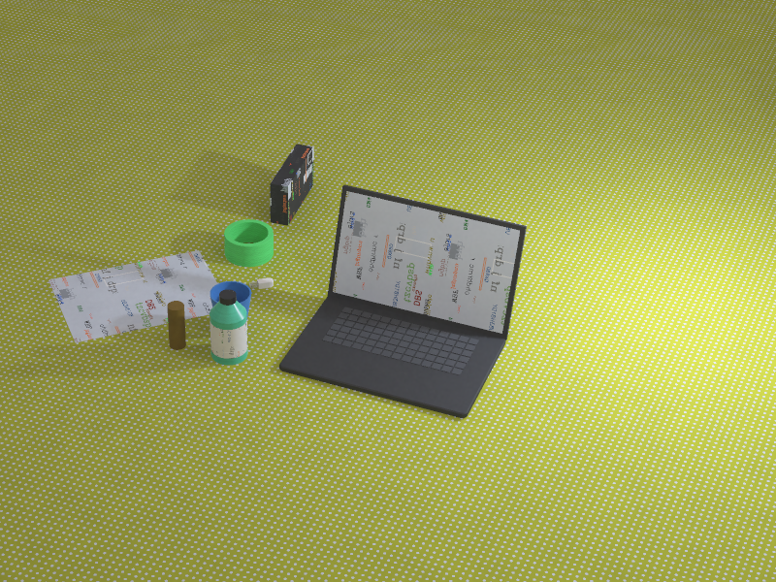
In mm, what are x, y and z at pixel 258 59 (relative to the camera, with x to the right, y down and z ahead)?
(-304, -543, 3927)

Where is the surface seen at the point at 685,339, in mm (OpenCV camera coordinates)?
(548, 90, 3083)

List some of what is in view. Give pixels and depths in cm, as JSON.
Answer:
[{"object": "laptop", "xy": [412, 303], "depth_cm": 308.8}]

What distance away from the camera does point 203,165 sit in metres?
3.53

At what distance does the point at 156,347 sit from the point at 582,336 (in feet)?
2.55

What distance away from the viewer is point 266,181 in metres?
3.48

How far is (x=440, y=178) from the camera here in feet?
11.54

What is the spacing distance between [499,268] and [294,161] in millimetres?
575

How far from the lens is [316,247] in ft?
10.80

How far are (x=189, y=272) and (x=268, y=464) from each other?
0.58 m

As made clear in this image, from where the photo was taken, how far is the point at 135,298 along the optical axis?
313.4 cm

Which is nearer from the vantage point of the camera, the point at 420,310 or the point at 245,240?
the point at 420,310

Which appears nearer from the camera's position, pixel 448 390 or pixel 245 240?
pixel 448 390

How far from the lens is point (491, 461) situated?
2.79 metres

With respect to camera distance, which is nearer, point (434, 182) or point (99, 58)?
point (434, 182)

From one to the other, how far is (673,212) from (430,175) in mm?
513

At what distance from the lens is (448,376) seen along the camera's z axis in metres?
2.95

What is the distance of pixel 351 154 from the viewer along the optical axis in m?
3.59
